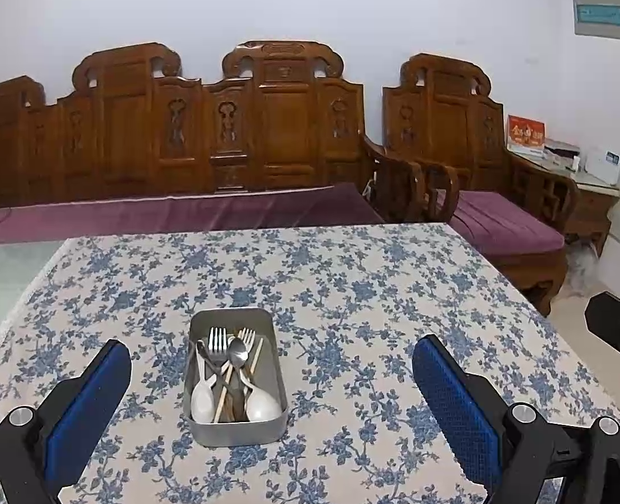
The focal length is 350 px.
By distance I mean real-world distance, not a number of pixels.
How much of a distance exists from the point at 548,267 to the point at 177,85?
173.5 centimetres

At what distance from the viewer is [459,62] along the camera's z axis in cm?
144.7

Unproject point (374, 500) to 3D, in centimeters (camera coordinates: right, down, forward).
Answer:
(8.0, 27.7, 31.9)

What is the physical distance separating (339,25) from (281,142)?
611mm

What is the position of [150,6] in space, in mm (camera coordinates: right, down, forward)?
(-668, -1076, 1143)

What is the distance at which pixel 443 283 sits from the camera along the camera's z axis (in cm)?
71.1

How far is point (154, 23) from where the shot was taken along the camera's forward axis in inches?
46.57

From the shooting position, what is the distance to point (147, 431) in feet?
1.219

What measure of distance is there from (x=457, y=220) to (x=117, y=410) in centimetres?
118.0

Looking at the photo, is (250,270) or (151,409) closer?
(151,409)

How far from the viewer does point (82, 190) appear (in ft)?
4.367

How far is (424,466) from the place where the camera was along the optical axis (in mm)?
357

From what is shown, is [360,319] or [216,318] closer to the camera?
[216,318]

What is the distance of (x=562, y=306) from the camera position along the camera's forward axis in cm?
145.2

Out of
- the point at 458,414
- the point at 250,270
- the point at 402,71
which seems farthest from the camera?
the point at 402,71

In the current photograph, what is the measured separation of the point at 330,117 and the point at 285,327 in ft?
3.731

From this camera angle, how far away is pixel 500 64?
1481mm

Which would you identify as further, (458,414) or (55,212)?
(55,212)

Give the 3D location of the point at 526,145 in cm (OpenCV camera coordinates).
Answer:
(121.5, -56.9, 161.5)

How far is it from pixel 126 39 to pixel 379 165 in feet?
4.025

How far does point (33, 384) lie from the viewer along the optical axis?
38.6 centimetres

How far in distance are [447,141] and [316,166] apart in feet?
2.225

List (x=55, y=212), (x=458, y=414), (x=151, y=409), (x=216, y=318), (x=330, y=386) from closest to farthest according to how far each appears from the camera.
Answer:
1. (x=458, y=414)
2. (x=151, y=409)
3. (x=330, y=386)
4. (x=216, y=318)
5. (x=55, y=212)
